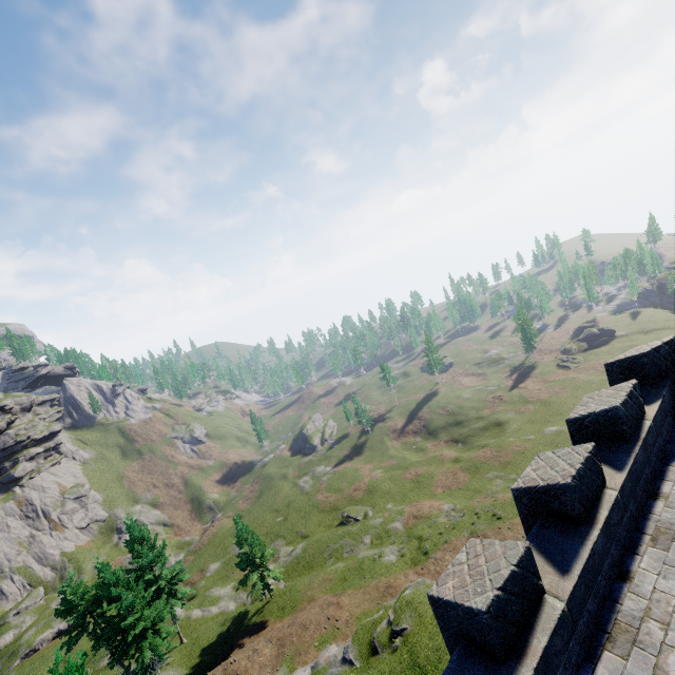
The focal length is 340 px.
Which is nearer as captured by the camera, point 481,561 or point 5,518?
point 481,561

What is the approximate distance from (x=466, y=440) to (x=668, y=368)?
201 feet

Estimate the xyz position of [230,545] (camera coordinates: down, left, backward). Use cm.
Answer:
(3531, 1815, -5722)

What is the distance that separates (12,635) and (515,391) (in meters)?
92.1

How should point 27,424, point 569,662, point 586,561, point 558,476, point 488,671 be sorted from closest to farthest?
point 488,671 → point 569,662 → point 586,561 → point 558,476 → point 27,424

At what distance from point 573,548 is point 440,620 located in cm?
258

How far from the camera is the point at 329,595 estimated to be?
113ft

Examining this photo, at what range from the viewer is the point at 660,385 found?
29.9ft

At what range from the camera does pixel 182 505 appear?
7362 cm

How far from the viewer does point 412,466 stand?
61375 millimetres

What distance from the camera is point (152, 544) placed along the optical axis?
34188 mm

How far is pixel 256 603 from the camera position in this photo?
37.4 m

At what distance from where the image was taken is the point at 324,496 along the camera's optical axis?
201ft

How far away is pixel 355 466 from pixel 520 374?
1740 inches

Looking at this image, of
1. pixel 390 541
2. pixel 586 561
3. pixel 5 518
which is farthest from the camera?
pixel 5 518

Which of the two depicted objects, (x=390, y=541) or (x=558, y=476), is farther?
(x=390, y=541)

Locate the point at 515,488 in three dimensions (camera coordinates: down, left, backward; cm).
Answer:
(312, -366, -695)

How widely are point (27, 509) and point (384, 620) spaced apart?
69.6 m

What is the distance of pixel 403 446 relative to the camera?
73.4m

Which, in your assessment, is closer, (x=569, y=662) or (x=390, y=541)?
(x=569, y=662)

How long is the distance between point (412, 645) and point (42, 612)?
196 feet

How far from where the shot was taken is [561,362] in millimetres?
77375

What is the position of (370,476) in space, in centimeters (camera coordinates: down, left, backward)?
(2581, -618, -6281)
